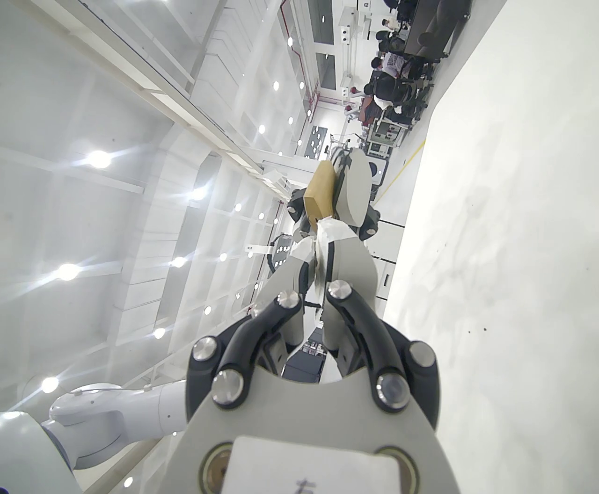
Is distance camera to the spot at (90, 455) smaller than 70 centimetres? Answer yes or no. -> yes
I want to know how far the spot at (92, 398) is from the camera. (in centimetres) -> 37.9 centimetres
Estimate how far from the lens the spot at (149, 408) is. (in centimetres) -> 38.3 centimetres
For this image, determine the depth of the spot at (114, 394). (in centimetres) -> 39.8 centimetres
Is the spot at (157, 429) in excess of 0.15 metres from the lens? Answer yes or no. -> yes
